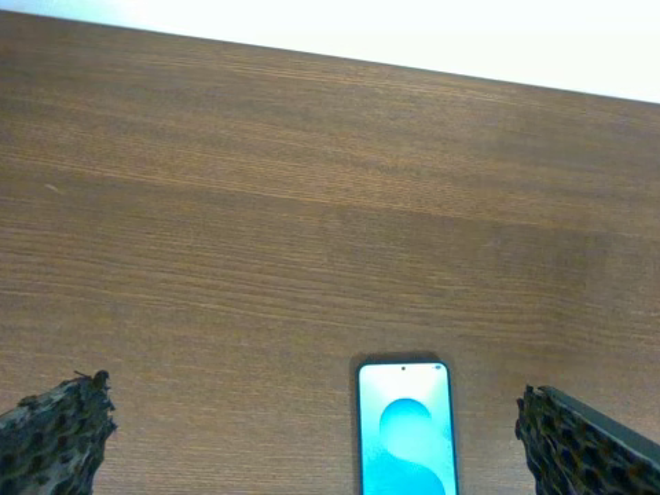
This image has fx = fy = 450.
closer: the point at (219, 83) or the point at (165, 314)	The point at (165, 314).
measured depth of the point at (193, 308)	0.358 m.
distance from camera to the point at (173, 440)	0.332 m.
